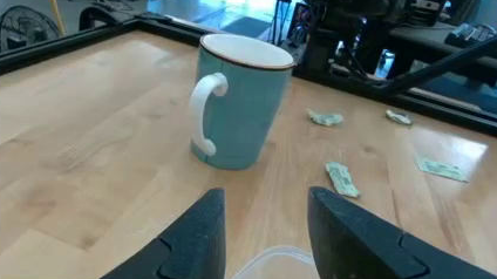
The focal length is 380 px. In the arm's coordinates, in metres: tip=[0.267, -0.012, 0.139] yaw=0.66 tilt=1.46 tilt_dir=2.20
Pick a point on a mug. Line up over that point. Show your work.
Mug: pixel (245, 66)
Where the gripper would land: below the picture
Error right in the picture ≈ 0.011 m
Error up in the picture ≈ 0.234 m
Picture right, in the arm's axes = (cos(yaw), sin(yaw)) = (cos(0.66), sin(0.66)) = (0.790, 0.613)
Picture up, in the arm's axes = (-sin(yaw), cos(yaw)) = (-0.613, 0.790)
Move = error right * picture right + error up * picture up = 0.011 * (0.790, 0.613) + 0.234 * (-0.613, 0.790) = (-0.135, 0.192) m
New position = tip + move = (0.267, -0.012) + (-0.135, 0.192) = (0.132, 0.180) m
Length of the move = sqrt((-0.135)^2 + 0.192^2) = 0.235 m
Lined up before moving (within 0.02 m)? 0.235 >= 0.02, so no
